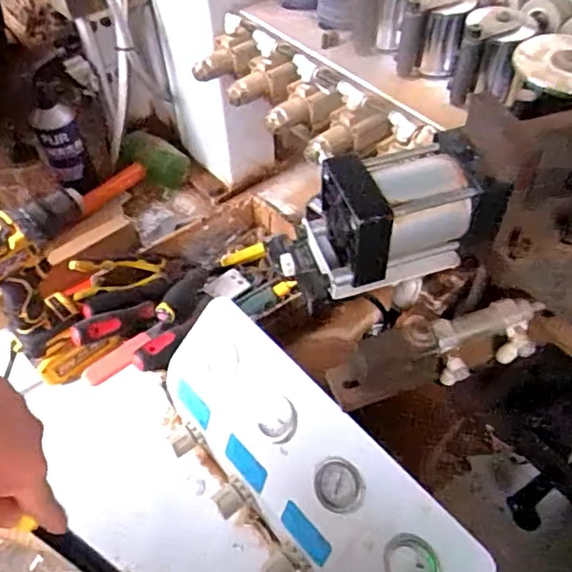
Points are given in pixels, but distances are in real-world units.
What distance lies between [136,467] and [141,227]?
1.303 ft

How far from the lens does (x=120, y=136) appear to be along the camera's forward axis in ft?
3.228

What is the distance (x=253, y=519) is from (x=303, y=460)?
0.151m

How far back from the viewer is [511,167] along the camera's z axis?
409mm

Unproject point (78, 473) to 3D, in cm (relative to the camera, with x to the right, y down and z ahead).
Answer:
(-25.1, 22.7, 68.9)

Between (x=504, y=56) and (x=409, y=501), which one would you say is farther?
(x=504, y=56)

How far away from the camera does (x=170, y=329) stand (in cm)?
72.3

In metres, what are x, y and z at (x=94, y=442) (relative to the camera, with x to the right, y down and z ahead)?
(-0.240, 0.196, 0.714)

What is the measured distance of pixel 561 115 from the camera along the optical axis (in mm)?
405

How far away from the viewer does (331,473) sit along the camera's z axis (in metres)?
0.527

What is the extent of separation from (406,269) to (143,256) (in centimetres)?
46.3

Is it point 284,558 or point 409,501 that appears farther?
point 284,558

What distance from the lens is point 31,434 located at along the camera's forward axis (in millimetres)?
398

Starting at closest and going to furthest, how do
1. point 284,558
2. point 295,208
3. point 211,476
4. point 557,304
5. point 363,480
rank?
point 557,304 → point 363,480 → point 284,558 → point 211,476 → point 295,208

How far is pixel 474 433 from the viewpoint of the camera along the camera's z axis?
27.23 inches

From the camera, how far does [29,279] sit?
650 millimetres

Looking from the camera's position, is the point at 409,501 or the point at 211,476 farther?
the point at 211,476

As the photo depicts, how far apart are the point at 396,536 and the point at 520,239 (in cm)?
27.1

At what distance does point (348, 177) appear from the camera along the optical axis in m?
0.424

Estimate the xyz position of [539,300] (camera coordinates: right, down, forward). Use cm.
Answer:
(20.3, 1.2, 45.8)

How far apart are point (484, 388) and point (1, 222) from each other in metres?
0.580

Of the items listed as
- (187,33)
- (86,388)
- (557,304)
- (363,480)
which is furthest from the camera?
(187,33)

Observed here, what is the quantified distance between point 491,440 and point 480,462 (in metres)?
0.029
